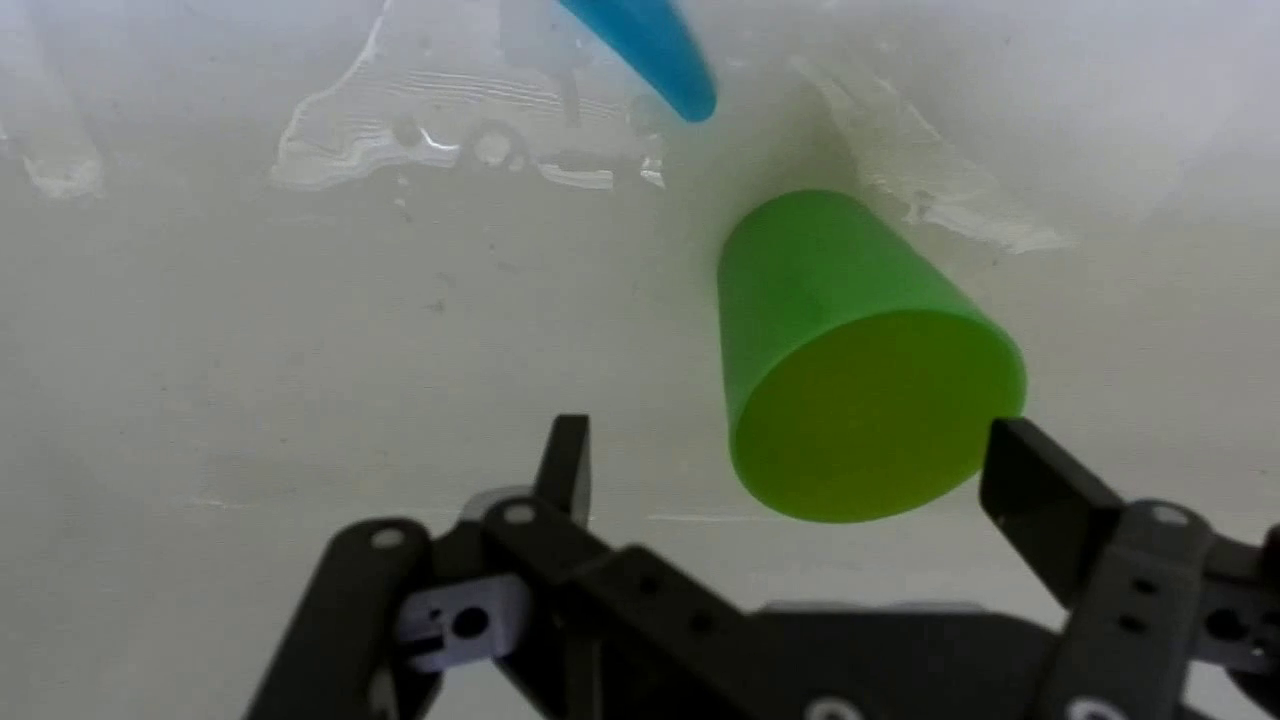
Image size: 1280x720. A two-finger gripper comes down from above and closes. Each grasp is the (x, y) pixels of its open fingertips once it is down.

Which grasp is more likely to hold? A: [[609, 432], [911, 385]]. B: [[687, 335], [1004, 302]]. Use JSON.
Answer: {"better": "B", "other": "finger_hits_object"}

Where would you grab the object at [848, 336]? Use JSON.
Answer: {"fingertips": [[696, 409], [997, 282]]}

